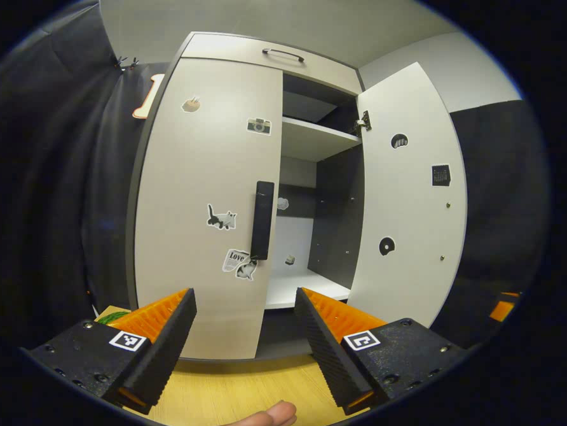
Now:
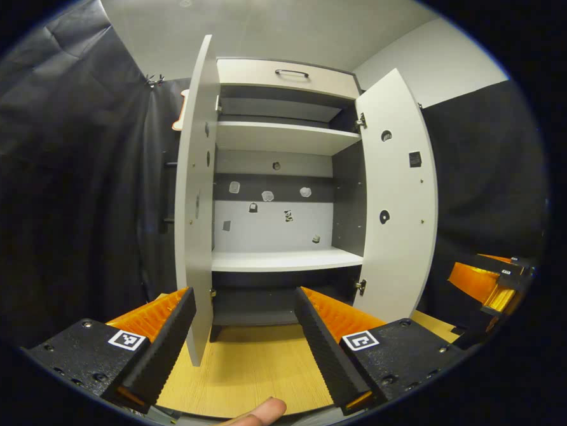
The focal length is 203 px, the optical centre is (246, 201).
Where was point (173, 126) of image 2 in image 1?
[135, 113]
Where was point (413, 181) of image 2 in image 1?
[435, 204]
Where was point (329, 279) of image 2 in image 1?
hidden
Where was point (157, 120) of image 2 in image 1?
[120, 106]
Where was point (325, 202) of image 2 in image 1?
[304, 218]
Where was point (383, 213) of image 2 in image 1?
[386, 241]
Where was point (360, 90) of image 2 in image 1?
[363, 86]
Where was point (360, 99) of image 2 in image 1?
[364, 94]
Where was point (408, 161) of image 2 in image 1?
[430, 176]
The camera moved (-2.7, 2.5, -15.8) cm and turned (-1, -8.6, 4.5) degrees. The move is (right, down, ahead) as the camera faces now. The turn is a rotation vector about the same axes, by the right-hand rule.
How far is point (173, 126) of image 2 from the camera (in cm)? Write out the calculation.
Match in image 1: (135, 113)
Lens distortion: too large to triangulate
Estimated depth ~ 91.8 cm
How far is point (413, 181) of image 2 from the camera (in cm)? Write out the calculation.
Match in image 1: (435, 204)
Lens distortion: too large to triangulate
Estimated depth ~ 33.5 cm
